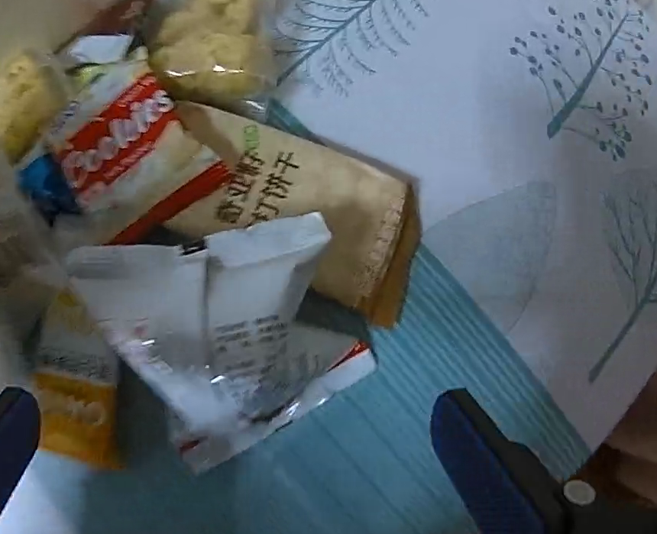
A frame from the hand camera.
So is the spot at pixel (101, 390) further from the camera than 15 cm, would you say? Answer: Yes.
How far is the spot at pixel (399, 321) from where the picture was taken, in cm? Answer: 22.0
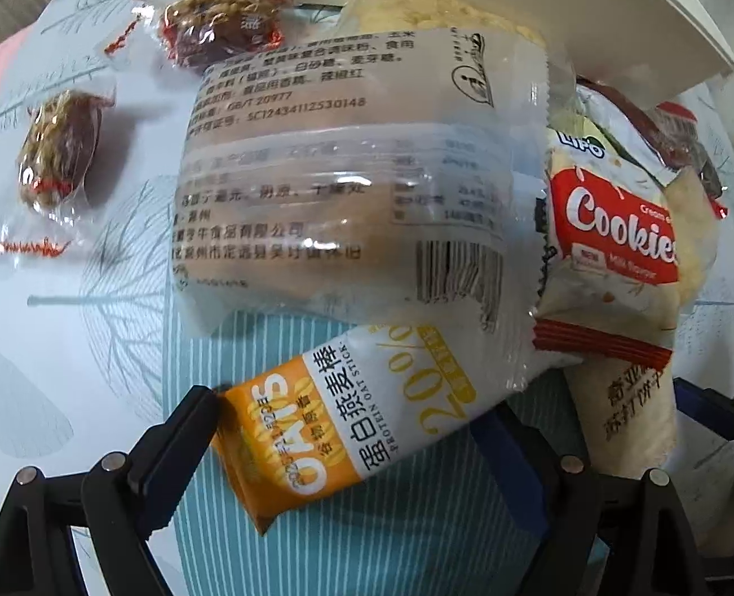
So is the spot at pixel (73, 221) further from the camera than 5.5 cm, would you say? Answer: Yes.
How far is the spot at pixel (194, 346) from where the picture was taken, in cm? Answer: 10.8
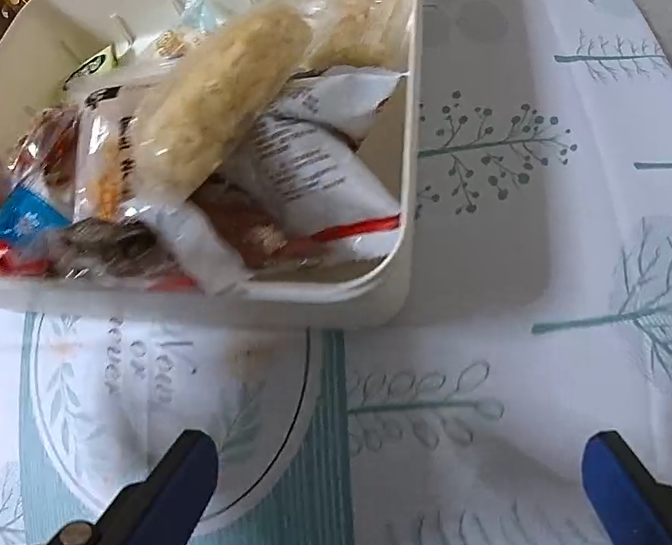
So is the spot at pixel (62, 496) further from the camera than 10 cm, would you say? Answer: Yes.
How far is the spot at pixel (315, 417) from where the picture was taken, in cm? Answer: 21.5
